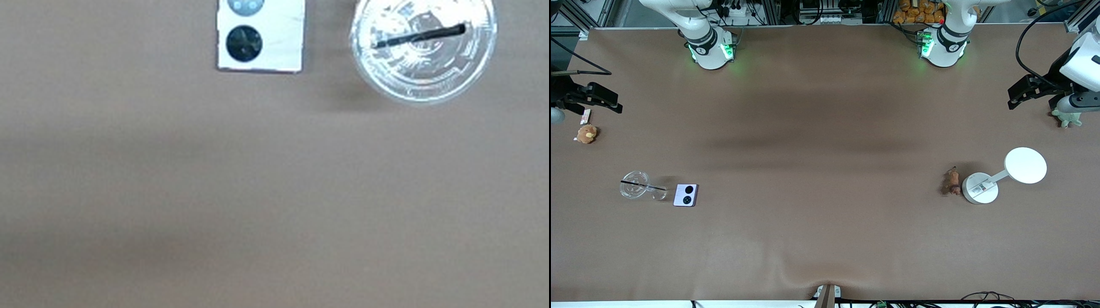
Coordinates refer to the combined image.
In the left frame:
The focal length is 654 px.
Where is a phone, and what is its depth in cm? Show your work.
Location: (260, 22)
Edge pixels: (216, 20), (305, 23)
Size in pixels = √((305 - 216)² + (23 - 20)²) = 89 px
Real size ≈ 7.8 cm
Depth = focal length × real size / size in pixels = 654 × 7.8 / 89 = 57.3 cm
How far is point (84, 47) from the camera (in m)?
0.587
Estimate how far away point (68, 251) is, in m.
0.628
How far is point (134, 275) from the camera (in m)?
0.630
